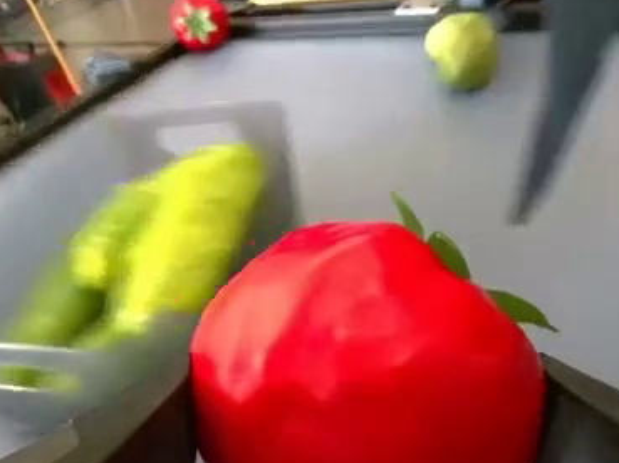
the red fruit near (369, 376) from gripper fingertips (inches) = 1.3
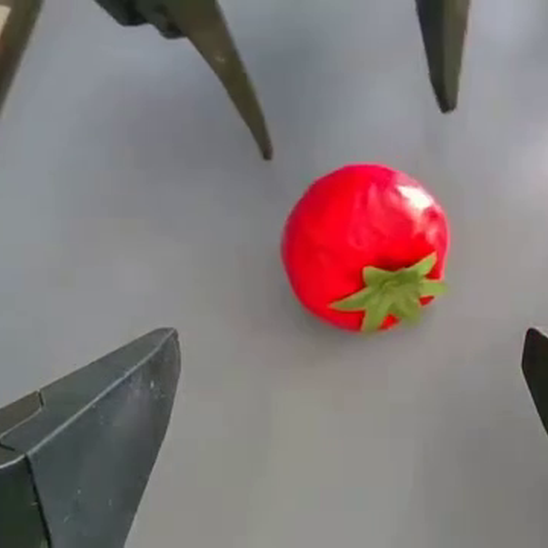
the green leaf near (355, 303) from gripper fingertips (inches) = 3.3
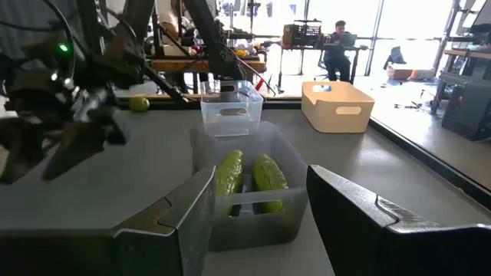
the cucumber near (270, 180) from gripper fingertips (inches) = 8.9
